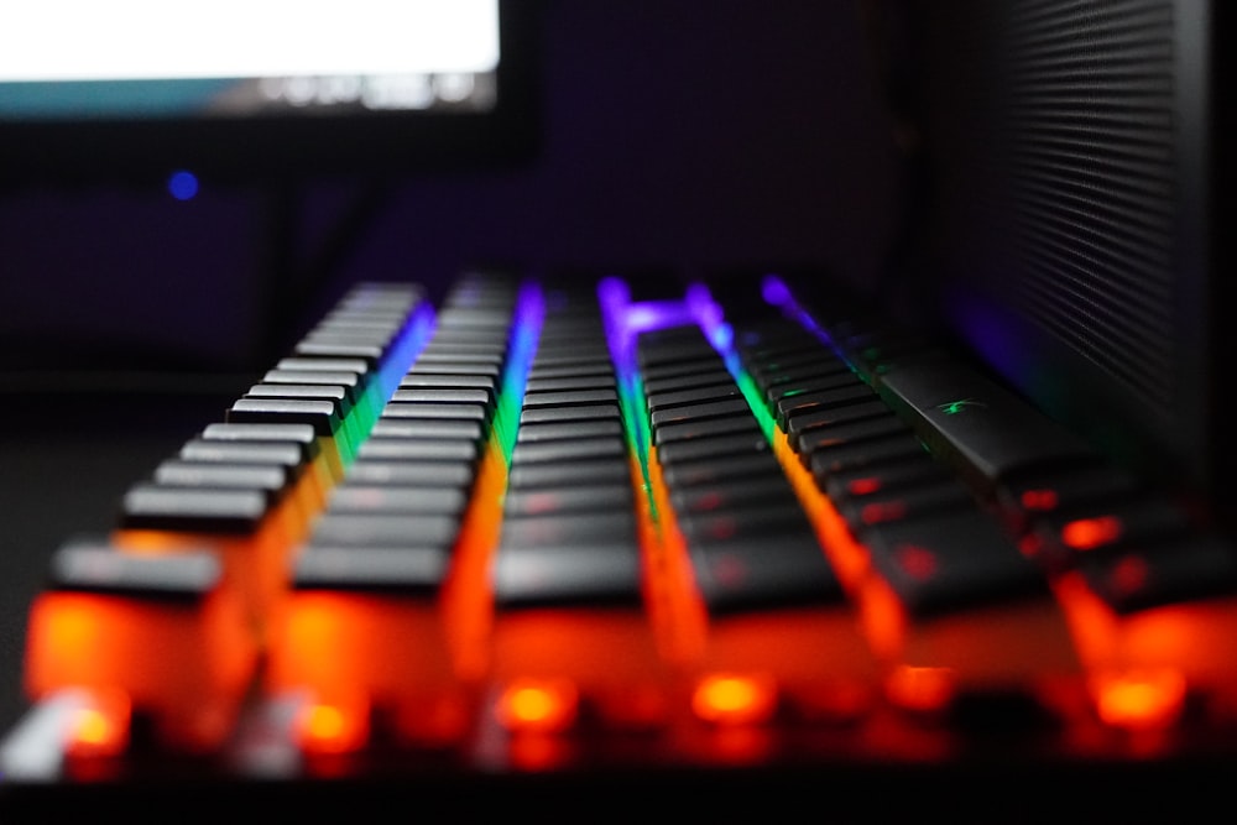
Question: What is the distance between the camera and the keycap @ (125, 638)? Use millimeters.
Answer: Maybe 161 millimeters.

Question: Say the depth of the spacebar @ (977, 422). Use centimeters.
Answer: 21.0 centimeters.

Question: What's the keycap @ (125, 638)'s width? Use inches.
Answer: 0.8 inches wide.

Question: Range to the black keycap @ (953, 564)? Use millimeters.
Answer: 160 millimeters or so.

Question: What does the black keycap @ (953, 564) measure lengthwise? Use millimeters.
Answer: I make the black keycap @ (953, 564) about 17 millimeters.

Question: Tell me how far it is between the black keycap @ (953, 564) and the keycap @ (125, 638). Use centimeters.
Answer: roughly 7.5 centimeters

